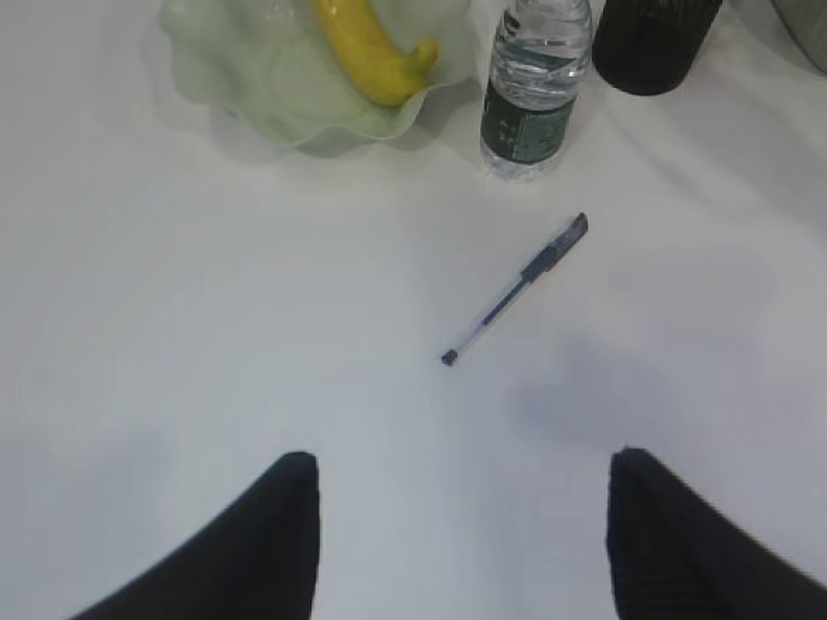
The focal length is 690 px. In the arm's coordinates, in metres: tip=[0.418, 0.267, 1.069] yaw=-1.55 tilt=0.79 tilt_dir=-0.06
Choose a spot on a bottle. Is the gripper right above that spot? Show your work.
Bottle: pixel (543, 36)
Going straight down, the gripper lands at: (416, 586)
Gap right in the image ≈ 0.062 m
Gap up in the image ≈ 0.290 m
Image right, in the arm's axes = (cos(yaw), sin(yaw)) = (cos(-1.55), sin(-1.55)) = (0.021, -1.000)
Image up, in the arm's axes = (-sin(yaw), cos(yaw)) = (1.000, 0.021)
Move = gap right × image right + gap up × image up = 0.062 × (0.021, -1.000) + 0.290 × (1.000, 0.021) = (0.291, -0.056) m
Target = tip + move = (0.418, 0.267) + (0.291, -0.056) = (0.709, 0.211) m
Length of the move = √(0.291² + (-0.056)²) = 0.296 m
Lined up (within 0.02 m)? 0.296 ≥ 0.02, so no
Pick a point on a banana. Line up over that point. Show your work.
Banana: pixel (385, 74)
Going straight down, the gripper lands at: (416, 586)
Gap right in the image ≈ -0.030 m
Gap up in the image ≈ 0.331 m
Image right, in the arm's axes = (cos(yaw), sin(yaw)) = (cos(-1.55), sin(-1.55)) = (0.021, -1.000)
Image up, in the arm's axes = (-sin(yaw), cos(yaw)) = (1.000, 0.021)
Move = gap right × image right + gap up × image up = -0.030 × (0.021, -1.000) + 0.331 × (1.000, 0.021) = (0.330, 0.037) m
Target = tip + move = (0.418, 0.267) + (0.330, 0.037) = (0.748, 0.304) m
Length of the move = √(0.330² + 0.037²) = 0.332 m
Lined up to begin with (within 0.02 m)? 0.332 ≥ 0.02, so no
